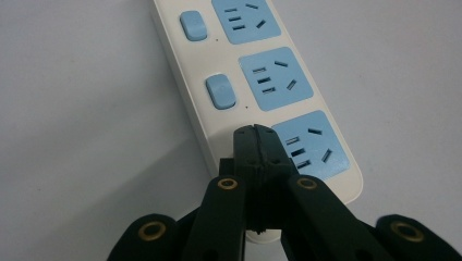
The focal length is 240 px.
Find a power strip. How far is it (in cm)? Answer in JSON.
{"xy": [245, 82], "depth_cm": 12.9}
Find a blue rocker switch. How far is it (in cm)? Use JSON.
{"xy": [193, 24], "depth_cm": 13.0}
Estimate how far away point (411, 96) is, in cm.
18.9
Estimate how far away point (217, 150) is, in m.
0.12
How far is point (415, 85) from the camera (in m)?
0.19
